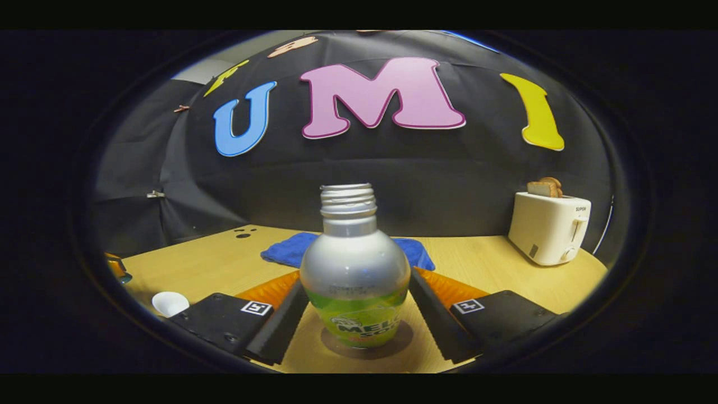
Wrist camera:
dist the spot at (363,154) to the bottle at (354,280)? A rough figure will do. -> 36 centimeters
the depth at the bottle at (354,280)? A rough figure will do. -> 8 centimeters
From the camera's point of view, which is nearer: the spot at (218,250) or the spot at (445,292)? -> the spot at (445,292)
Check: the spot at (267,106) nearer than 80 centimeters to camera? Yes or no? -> yes
